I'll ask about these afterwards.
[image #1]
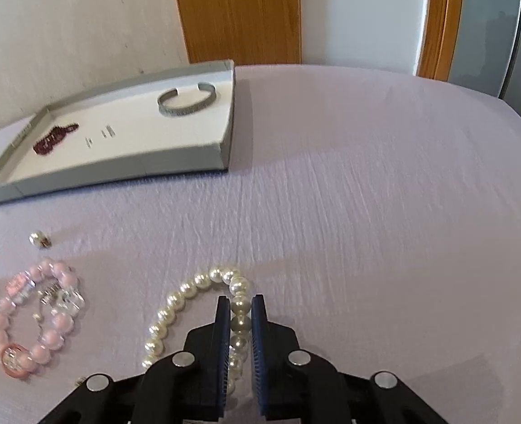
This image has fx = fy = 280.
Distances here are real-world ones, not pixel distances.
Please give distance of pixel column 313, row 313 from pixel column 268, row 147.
14.3 cm

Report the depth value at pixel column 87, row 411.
4.3 cm

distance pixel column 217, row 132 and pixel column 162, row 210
9.5 cm

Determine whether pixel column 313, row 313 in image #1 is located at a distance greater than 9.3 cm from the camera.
yep

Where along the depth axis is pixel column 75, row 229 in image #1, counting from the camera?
18.2 cm

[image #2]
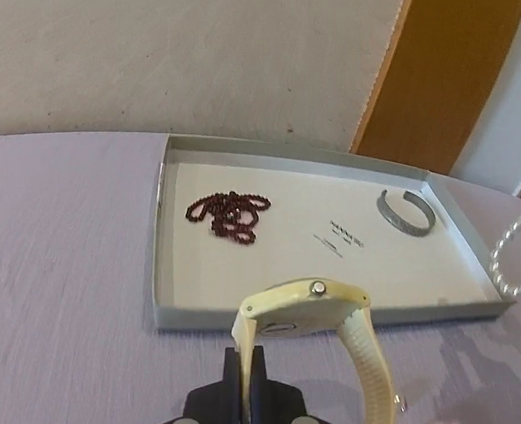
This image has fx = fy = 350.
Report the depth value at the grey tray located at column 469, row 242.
31.8 cm

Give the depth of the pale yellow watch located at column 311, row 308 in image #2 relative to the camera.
11.1 cm

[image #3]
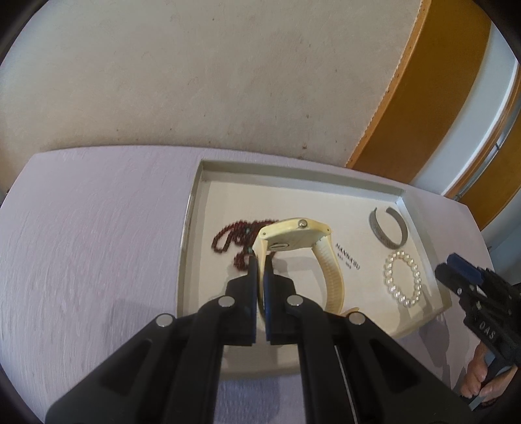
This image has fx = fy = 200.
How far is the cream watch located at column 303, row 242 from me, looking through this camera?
12.2 cm

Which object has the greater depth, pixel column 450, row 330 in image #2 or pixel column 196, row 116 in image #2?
pixel column 196, row 116 in image #2

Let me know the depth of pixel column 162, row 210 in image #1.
18.9 cm

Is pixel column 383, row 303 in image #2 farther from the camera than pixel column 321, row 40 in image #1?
nope

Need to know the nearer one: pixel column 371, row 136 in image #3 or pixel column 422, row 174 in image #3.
pixel column 371, row 136 in image #3

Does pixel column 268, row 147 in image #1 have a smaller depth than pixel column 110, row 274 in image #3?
nope

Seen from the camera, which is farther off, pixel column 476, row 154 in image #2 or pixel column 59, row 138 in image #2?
pixel column 476, row 154 in image #2

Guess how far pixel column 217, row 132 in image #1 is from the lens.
24.5 cm

